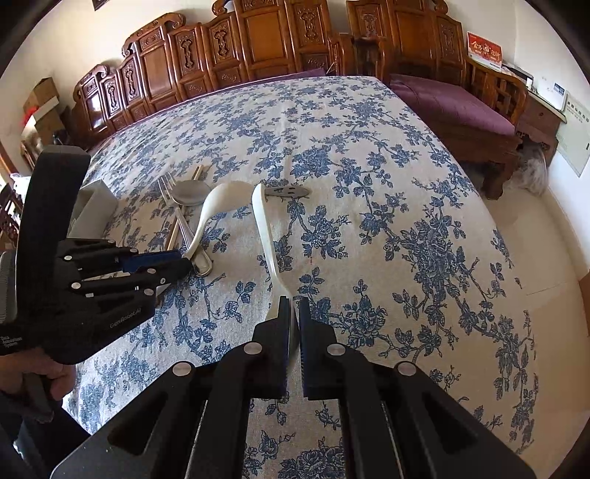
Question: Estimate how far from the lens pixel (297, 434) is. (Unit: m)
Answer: It's roughly 0.111 m from the lens.

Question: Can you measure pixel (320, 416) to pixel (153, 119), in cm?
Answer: Close to 85.8 cm.

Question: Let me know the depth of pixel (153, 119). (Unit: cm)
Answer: 56.5 cm or so.

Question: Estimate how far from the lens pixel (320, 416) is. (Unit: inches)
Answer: I'd estimate 4.6 in.

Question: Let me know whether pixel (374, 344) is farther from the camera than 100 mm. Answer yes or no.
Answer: Yes

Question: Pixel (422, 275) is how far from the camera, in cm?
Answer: Its depth is about 16.2 cm.

